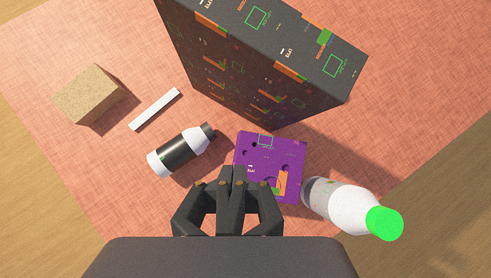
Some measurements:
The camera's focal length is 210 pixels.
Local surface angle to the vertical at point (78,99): 90 deg
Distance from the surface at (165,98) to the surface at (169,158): 10.0 cm
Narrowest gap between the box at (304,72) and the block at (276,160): 1.1 cm
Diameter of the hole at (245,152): 0.8 cm
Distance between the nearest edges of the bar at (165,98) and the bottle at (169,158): 4.7 cm
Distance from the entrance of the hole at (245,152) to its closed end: 0.4 cm
